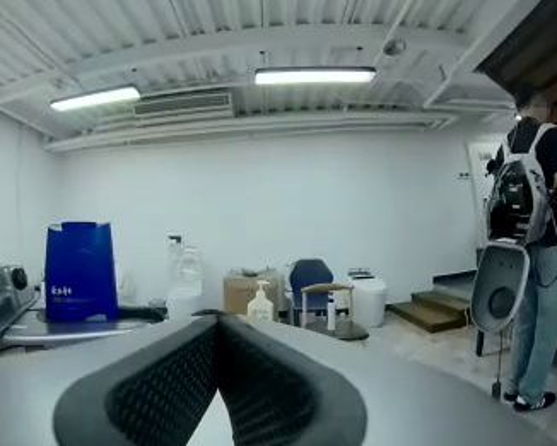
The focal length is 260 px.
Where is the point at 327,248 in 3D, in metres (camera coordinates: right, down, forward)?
(0.644, 0.341, 3.489)

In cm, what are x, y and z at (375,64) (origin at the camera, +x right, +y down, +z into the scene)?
(101.3, -150.8, 225.0)

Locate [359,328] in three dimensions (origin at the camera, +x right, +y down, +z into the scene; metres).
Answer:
(0.553, 0.708, 1.721)

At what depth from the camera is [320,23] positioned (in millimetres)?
1920

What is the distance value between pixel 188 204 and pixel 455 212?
3.888 metres

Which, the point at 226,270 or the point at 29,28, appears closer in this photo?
the point at 29,28

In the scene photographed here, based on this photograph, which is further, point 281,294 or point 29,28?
point 281,294

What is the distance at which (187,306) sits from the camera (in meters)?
2.645

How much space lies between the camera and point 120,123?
3.038 meters

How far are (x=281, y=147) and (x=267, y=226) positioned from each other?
1098mm

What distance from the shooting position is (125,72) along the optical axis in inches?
85.12

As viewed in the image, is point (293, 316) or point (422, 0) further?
point (293, 316)

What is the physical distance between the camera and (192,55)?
1.903 m

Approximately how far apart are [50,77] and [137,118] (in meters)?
1.211

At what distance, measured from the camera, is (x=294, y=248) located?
3452 millimetres

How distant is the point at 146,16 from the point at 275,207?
264.3 centimetres

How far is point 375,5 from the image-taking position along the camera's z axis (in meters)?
1.739

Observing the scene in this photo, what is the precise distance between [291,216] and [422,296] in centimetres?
207.8

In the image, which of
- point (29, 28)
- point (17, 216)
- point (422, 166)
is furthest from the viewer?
point (422, 166)

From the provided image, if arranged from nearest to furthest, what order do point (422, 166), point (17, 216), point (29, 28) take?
point (29, 28) < point (17, 216) < point (422, 166)

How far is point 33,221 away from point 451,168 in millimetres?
6314

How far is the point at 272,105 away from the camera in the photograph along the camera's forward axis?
3.373m

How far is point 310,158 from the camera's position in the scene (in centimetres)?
351.0
